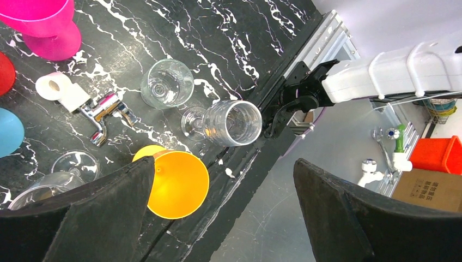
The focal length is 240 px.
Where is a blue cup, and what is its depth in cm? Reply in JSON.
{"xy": [12, 127], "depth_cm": 33.8}
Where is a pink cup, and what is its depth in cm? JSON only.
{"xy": [24, 20], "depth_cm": 21.5}
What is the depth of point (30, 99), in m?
0.348
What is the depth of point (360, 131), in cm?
70.6
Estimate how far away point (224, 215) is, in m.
0.502
